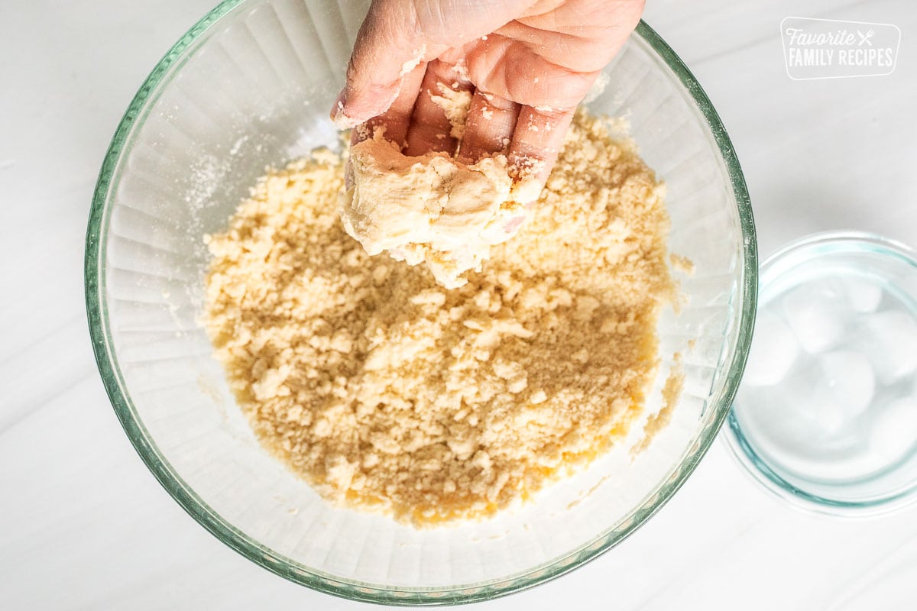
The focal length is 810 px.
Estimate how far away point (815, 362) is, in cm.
35.7
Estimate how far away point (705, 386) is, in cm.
31.2
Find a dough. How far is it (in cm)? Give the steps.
Location: (430, 208)
Endpoints: (348, 189), (518, 228)
Span in the image = √((518 - 348)² + (228 - 189)²) = 174 px
Real span ≈ 6.2 cm
Distance = focal length × real span / span in the image = 810 × 6.2 / 174 = 28.9 cm
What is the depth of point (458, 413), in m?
0.312
